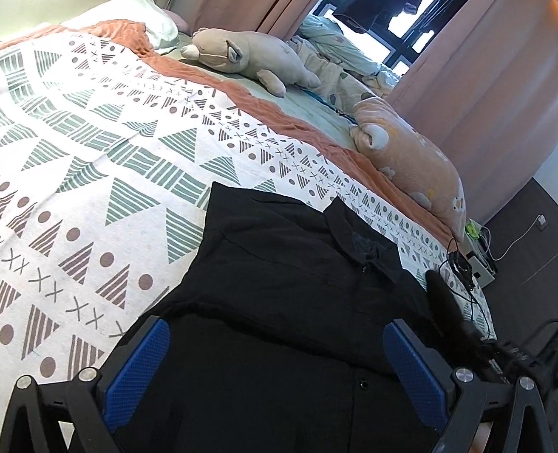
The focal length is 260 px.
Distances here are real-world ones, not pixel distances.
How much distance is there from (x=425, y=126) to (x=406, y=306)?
1208 millimetres

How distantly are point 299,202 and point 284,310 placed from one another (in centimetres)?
19.8

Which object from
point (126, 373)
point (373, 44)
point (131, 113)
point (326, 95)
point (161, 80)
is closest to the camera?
point (126, 373)

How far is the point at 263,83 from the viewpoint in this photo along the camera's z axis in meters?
0.864

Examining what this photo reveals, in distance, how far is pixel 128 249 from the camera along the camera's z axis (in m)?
0.227

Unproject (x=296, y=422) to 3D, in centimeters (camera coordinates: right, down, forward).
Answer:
(1.7, 17.5, 18.5)

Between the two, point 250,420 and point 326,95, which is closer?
point 250,420

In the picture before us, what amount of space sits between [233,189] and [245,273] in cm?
14.6

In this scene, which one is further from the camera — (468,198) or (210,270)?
(468,198)

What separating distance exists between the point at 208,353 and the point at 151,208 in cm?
17.6

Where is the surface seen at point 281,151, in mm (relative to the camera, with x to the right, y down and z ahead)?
(6, -152, 515)

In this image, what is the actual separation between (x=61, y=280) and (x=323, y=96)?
4.416 ft

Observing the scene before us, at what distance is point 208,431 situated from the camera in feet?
0.469

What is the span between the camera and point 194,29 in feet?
3.287

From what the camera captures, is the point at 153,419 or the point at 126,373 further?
the point at 153,419

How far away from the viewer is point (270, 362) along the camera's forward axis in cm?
21.8

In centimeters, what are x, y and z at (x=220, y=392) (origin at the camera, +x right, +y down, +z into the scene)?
(-4.6, 13.2, 17.3)

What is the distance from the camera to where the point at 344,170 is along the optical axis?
2.134 feet

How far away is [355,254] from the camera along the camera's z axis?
0.407 metres

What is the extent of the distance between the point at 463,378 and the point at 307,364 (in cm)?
20.3

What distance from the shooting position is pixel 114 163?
283 mm

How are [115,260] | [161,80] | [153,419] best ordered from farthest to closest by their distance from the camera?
[161,80] > [115,260] > [153,419]

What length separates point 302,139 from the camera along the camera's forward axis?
2.166 ft
